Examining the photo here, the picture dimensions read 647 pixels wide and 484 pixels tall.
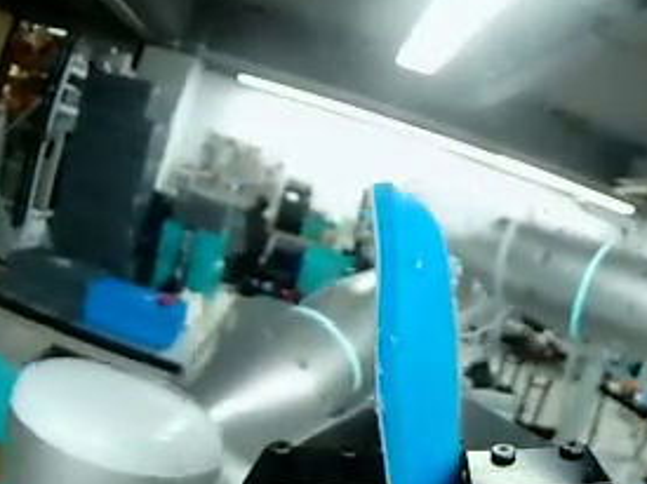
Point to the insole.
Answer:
(408, 426)

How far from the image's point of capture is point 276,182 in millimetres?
4601

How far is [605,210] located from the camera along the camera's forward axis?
15.278 feet

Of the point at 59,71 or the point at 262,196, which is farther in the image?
the point at 262,196

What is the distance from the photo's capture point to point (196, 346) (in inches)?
61.84

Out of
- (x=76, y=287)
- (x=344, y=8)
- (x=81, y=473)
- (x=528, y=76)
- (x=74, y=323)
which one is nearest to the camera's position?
(x=81, y=473)

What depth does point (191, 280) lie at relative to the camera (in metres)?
1.923

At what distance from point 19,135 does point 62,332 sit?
2.885 metres

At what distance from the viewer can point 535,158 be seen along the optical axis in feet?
14.679

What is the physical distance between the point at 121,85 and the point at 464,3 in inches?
60.89

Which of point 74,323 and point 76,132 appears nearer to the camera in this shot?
point 74,323

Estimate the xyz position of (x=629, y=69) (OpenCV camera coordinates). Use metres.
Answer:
(2.081, -1.218, 2.830)

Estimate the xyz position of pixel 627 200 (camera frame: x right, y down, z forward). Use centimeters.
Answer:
(320.7, -43.0, 458.4)

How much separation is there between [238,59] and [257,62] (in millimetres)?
192

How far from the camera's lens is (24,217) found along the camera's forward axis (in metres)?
3.452

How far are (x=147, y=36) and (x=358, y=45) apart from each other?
2.200 m

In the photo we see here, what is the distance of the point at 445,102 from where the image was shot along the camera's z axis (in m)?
4.544

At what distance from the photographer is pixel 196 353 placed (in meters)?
1.501
